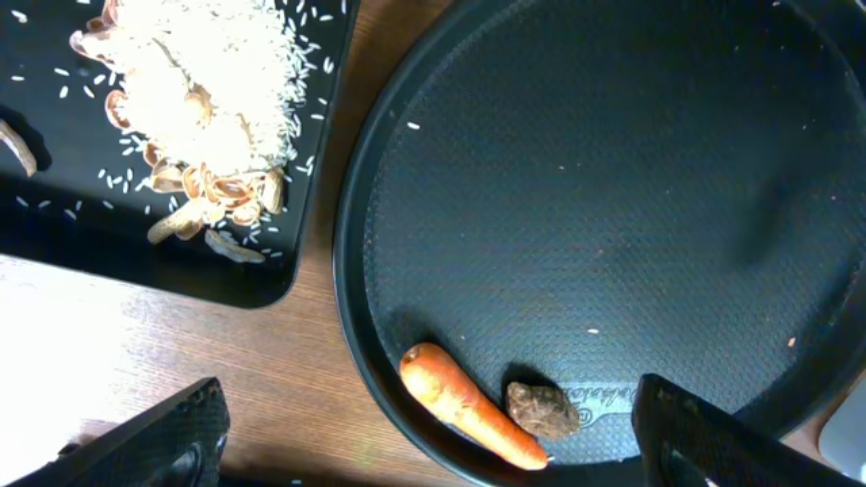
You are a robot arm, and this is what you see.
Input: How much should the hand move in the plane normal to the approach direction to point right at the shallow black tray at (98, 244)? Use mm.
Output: It's 186 mm left and 34 mm down.
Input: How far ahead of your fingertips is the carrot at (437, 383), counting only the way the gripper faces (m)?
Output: I'd say 0.125 m.
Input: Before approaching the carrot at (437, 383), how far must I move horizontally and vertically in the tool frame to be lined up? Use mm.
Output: It's 2 mm right and 114 mm down in the gripper's frame.
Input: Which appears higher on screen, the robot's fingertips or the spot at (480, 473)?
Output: The robot's fingertips are higher in the 2D image.
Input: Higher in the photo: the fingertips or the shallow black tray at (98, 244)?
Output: The shallow black tray at (98, 244) is higher in the photo.
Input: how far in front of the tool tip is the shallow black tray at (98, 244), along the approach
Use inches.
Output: 5.7 in along the approach axis.
